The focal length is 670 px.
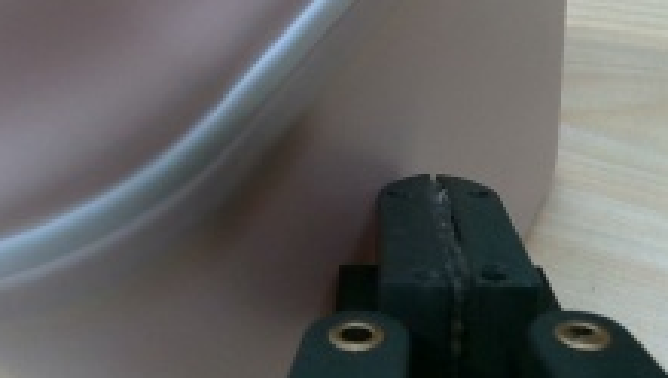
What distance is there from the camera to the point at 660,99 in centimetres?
22.6

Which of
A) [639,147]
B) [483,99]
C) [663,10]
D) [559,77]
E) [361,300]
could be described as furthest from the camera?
[663,10]

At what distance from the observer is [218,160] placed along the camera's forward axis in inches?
2.70

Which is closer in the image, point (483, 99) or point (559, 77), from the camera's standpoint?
point (483, 99)

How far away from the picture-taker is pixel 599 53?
24.9cm

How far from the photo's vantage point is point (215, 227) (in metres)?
0.074

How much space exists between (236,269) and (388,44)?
3.5 cm

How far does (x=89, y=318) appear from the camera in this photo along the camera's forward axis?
0.074 m

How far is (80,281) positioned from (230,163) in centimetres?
1.9

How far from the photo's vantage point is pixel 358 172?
0.303ft

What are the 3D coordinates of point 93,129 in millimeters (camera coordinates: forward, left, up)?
(64, 23, 6)

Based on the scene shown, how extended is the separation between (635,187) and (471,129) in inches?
3.94

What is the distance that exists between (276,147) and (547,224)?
146 millimetres

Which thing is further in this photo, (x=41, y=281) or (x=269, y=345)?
(x=269, y=345)

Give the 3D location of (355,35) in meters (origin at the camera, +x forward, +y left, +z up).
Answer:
(0.080, -0.003, 0.018)

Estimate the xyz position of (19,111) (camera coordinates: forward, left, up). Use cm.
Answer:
(6.4, 3.0, 0.7)

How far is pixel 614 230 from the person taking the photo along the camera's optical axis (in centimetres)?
19.5

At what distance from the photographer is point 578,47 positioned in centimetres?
25.3

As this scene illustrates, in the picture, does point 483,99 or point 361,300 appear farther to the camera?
point 483,99

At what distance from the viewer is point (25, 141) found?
0.064m

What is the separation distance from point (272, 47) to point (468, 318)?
0.125ft

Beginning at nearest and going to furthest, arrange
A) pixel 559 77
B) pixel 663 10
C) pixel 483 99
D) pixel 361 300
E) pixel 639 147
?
pixel 361 300, pixel 483 99, pixel 559 77, pixel 639 147, pixel 663 10

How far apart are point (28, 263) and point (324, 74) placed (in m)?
0.037
